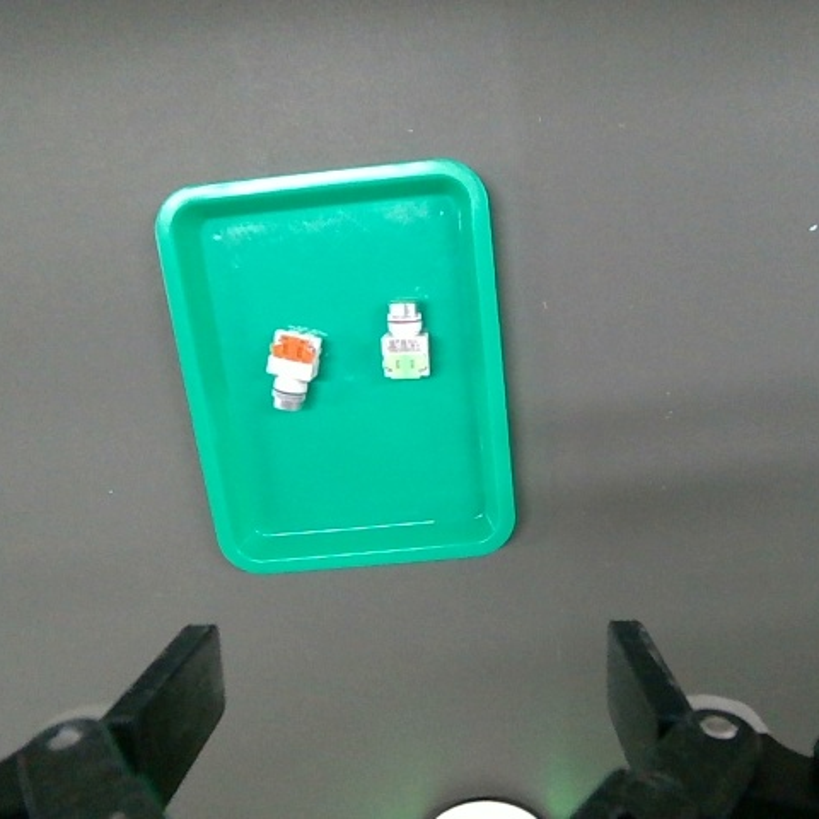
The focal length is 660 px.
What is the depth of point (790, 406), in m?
0.576
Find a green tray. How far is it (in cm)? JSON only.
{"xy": [388, 470], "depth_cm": 59.3}
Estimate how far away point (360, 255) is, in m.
0.548
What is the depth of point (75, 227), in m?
0.545
